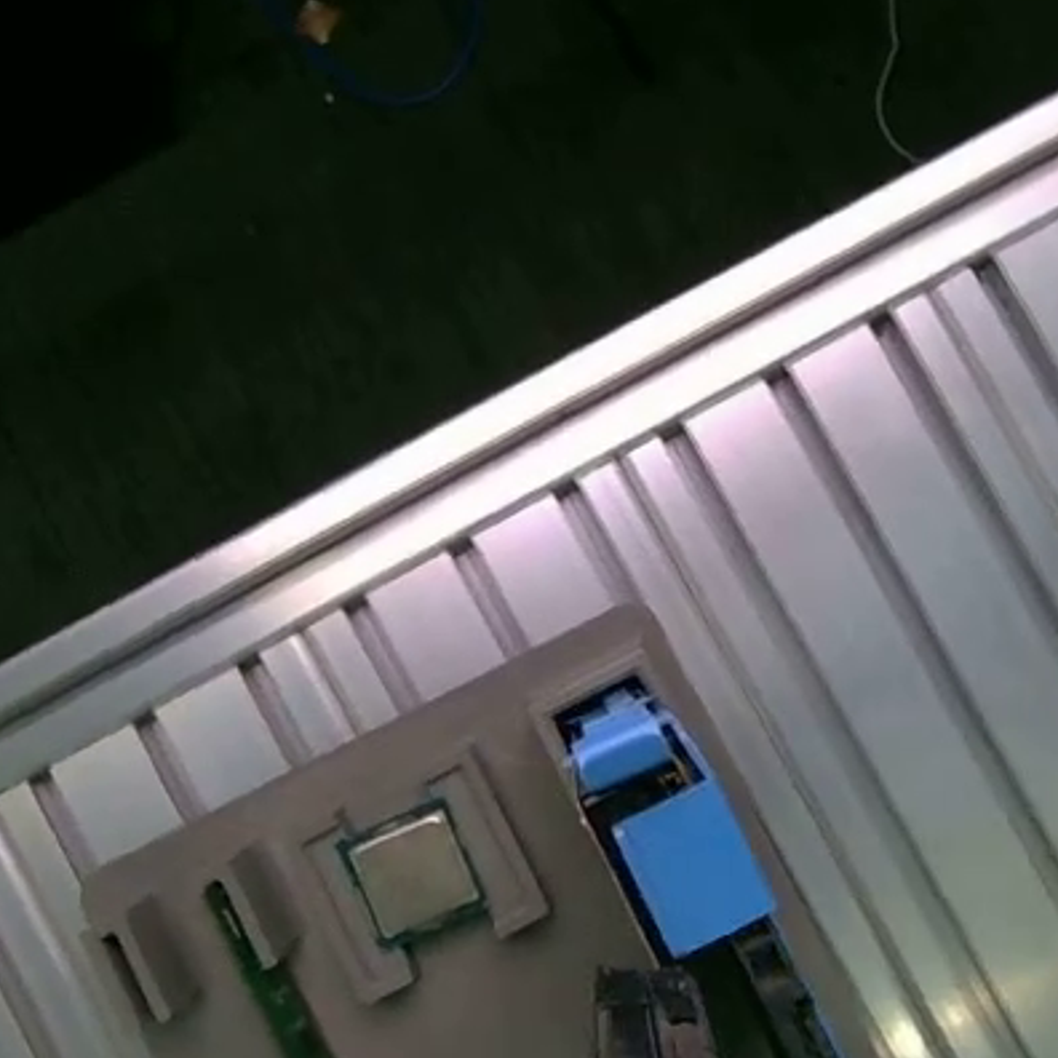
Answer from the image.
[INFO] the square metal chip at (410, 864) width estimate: 1.3 inches
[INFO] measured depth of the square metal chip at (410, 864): 12.8 inches
